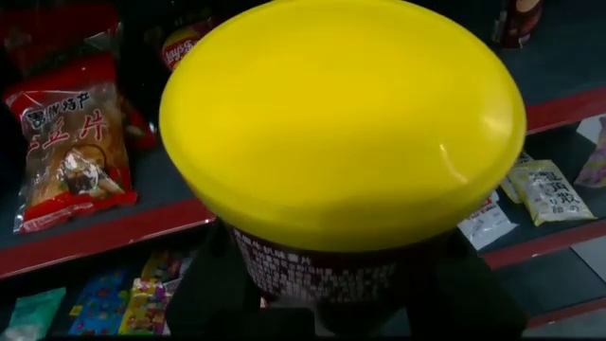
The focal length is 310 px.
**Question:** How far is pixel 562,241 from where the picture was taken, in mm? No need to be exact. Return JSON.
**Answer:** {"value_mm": 717}

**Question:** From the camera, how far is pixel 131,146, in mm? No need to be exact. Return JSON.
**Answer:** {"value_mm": 535}

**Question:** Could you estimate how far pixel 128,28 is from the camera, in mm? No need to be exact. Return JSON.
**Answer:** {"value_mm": 533}

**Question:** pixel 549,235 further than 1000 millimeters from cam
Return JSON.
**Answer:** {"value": false}

